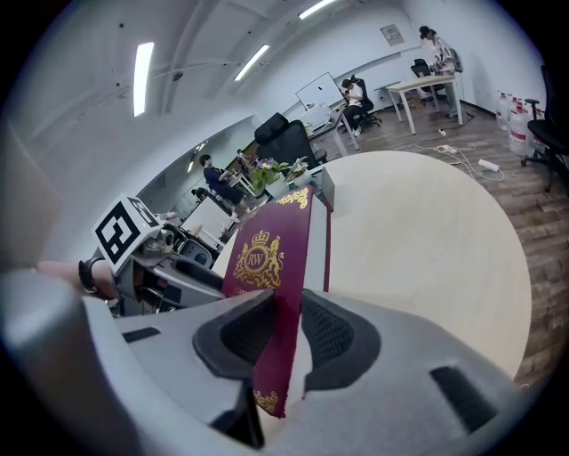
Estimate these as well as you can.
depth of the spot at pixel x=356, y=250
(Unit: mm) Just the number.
261

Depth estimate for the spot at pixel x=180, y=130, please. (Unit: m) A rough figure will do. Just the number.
2.47

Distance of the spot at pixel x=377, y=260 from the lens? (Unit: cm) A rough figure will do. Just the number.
22

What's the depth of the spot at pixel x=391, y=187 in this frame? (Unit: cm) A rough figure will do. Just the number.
30

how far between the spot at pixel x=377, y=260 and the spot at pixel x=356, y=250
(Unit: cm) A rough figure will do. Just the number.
5

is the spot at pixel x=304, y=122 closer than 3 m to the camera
Yes

